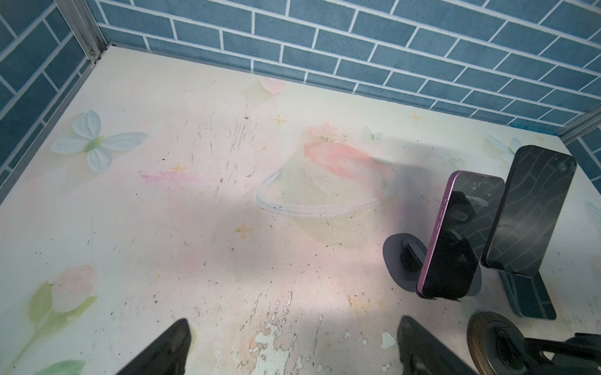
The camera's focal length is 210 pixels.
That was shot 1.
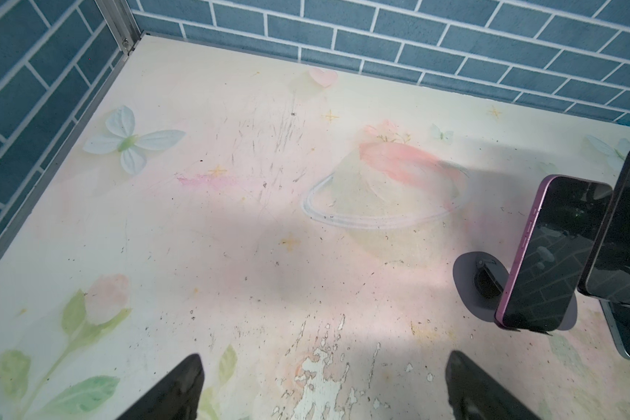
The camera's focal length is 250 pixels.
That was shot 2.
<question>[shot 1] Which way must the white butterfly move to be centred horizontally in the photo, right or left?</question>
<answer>Right</answer>
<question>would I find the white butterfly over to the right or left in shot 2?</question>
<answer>Left</answer>
